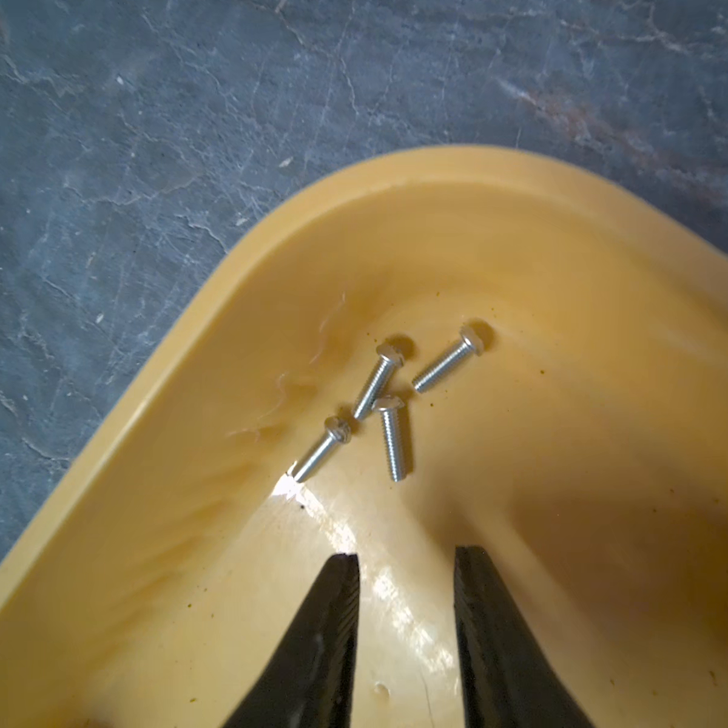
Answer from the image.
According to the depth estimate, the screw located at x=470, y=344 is 0.119 metres from the camera.
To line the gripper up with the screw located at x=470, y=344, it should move 0.018 metres to the right and 0.036 metres up.
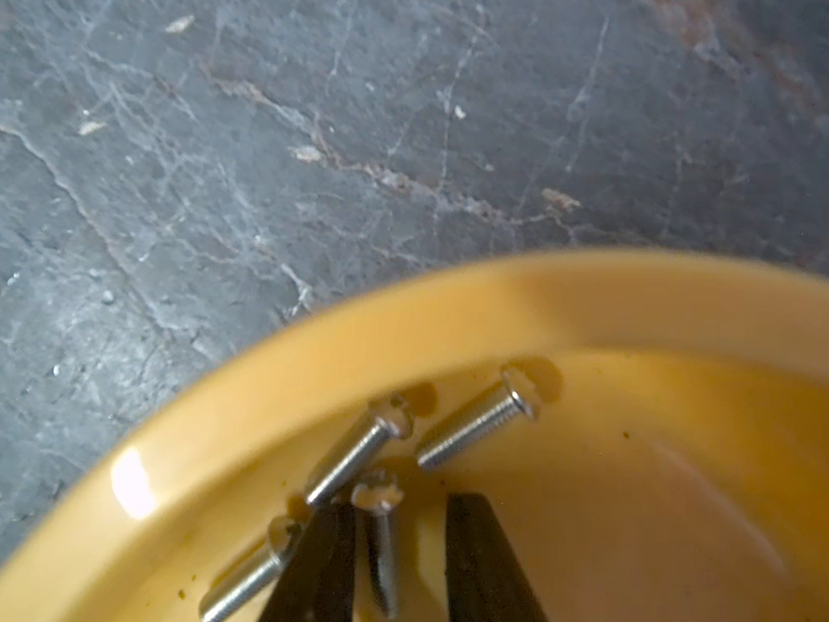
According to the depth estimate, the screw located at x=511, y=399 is 0.093 metres from the camera.
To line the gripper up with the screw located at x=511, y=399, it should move 0.018 metres to the right and 0.023 metres up.
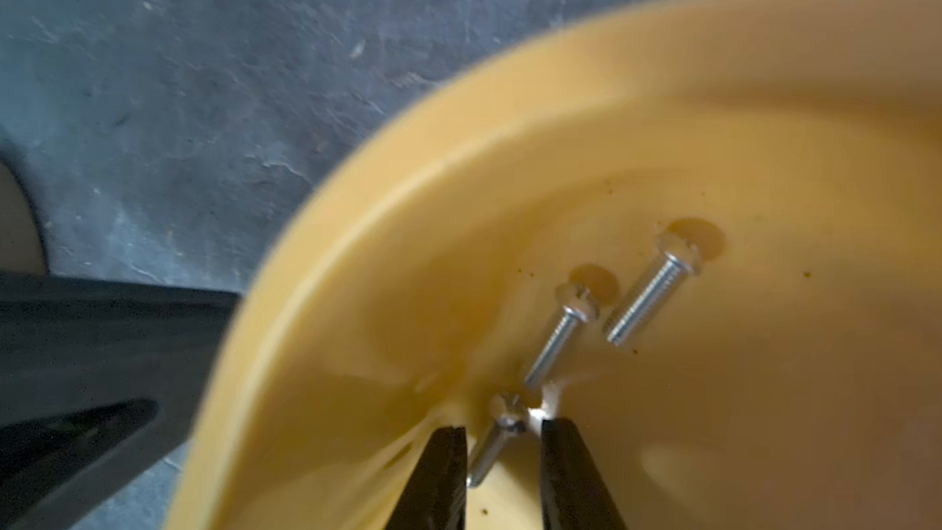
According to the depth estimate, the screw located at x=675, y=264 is 0.083 metres from the camera.
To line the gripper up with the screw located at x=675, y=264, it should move 0.031 metres to the right and 0.041 metres up.
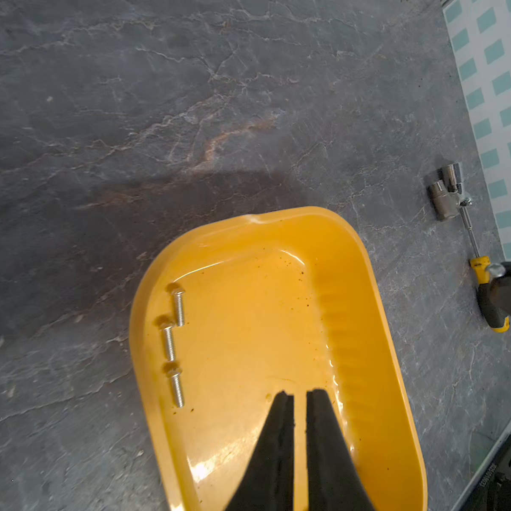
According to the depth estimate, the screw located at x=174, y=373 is 0.188 metres from the camera.
